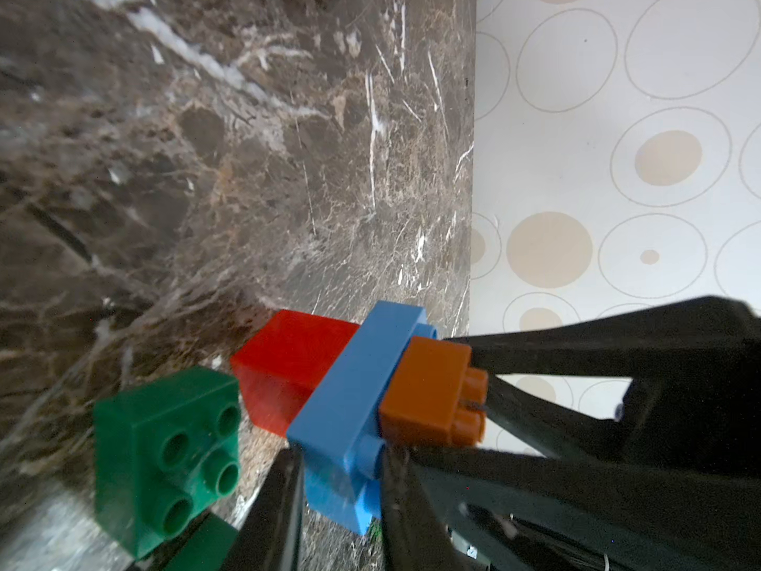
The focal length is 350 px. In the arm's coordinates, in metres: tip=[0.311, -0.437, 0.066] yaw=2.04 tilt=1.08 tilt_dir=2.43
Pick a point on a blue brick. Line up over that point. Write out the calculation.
Blue brick: pixel (351, 387)
Where the gripper would land: (338, 465)
Gap right in the picture ≈ 0.011 m
Gap up in the picture ≈ 0.016 m
Picture right, in the arm's axes = (cos(yaw), sin(yaw)) = (cos(2.04), sin(2.04)) = (-0.452, 0.892)
Picture up, in the arm's axes = (-sin(yaw), cos(yaw)) = (-0.892, -0.452)
Move = gap right × picture right + gap up × picture up = 0.011 × (-0.452, 0.892) + 0.016 × (-0.892, -0.452) = (-0.019, 0.003) m
New position = tip + move = (0.311, -0.437) + (-0.019, 0.003) = (0.292, -0.434) m
Distance to move = √((-0.019)² + 0.003²) = 0.019 m
Lined up before the move (within 0.02 m)? 0.019 < 0.02, so yes
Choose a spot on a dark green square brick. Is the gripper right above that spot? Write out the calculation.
Dark green square brick: pixel (161, 442)
Where the gripper would land: (338, 465)
Gap right in the picture ≈ -0.030 m
Gap up in the picture ≈ 0.013 m
Picture right, in the arm's axes = (cos(yaw), sin(yaw)) = (cos(2.04), sin(2.04)) = (-0.452, 0.892)
Picture up, in the arm's axes = (-sin(yaw), cos(yaw)) = (-0.892, -0.452)
Move = gap right × picture right + gap up × picture up = -0.030 × (-0.452, 0.892) + 0.013 × (-0.892, -0.452) = (0.002, -0.033) m
New position = tip + move = (0.311, -0.437) + (0.002, -0.033) = (0.313, -0.470) m
Distance to move = √(0.002² + (-0.033)²) = 0.033 m
Lined up (within 0.02 m)? 0.033 ≥ 0.02, so no
